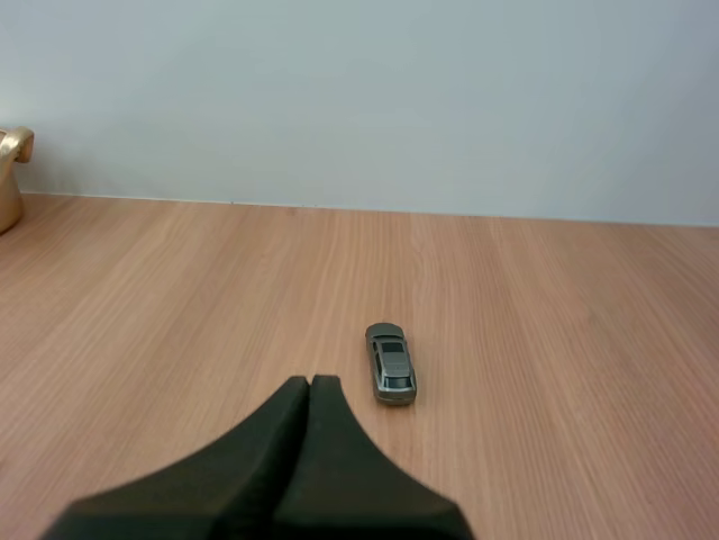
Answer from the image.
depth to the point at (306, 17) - 382 millimetres
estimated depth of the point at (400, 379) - 264 millimetres
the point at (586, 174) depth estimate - 451 millimetres
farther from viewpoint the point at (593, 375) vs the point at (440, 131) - The point at (440, 131)
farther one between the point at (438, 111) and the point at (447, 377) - The point at (438, 111)
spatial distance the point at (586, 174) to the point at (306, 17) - 317 millimetres
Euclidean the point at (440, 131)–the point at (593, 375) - 265 millimetres
